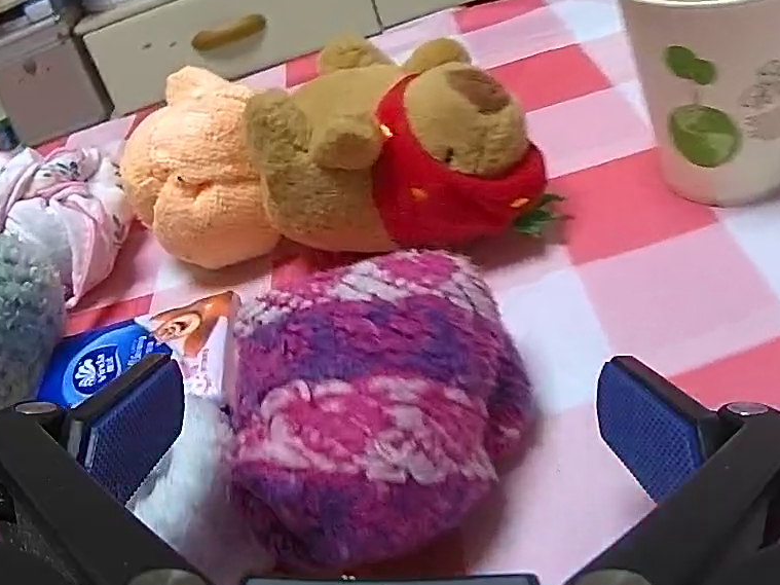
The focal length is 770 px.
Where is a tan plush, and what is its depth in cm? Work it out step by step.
Location: (376, 155)
Opposite edges: (251, 155), (526, 130)
Span in pixels = √((526 − 251)² + (155 − 130)²) = 276 px
Real span ≈ 9.0 cm
Depth = focal length × real span / span in pixels = 770 × 9.0 / 276 = 25.1 cm
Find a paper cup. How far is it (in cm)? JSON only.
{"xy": [702, 95], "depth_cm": 22.6}
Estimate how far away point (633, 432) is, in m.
0.110
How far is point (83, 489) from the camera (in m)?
0.071
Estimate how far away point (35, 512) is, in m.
0.068
